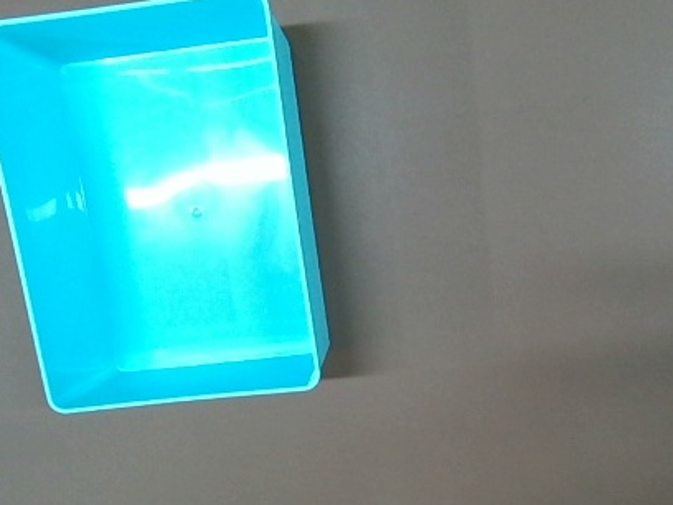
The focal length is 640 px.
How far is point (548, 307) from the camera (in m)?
0.62
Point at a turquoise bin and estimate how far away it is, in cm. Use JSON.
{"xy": [144, 117], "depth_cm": 60.3}
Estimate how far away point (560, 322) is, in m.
0.62
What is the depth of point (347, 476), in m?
0.66
